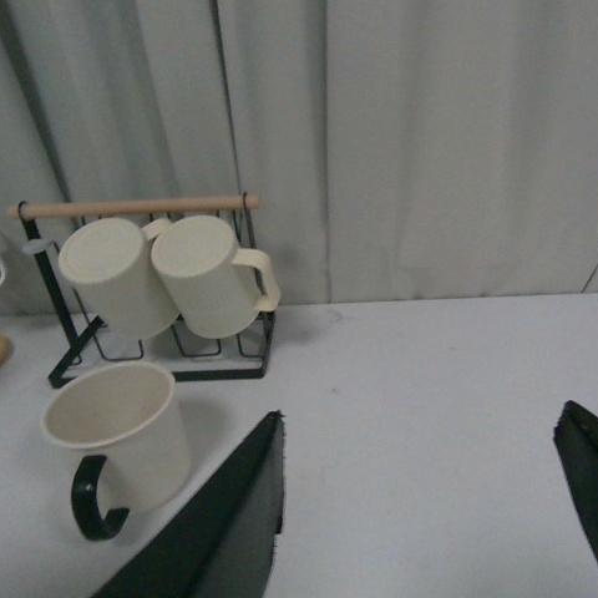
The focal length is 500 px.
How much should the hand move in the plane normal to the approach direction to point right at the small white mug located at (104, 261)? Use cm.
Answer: left: 22.6 centimetres and down: 10.9 centimetres
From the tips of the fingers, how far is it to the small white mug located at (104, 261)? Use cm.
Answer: 39.7 centimetres
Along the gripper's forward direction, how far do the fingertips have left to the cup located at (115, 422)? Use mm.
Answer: 224 millimetres
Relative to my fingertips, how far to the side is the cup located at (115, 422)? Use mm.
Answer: left: 208 millimetres
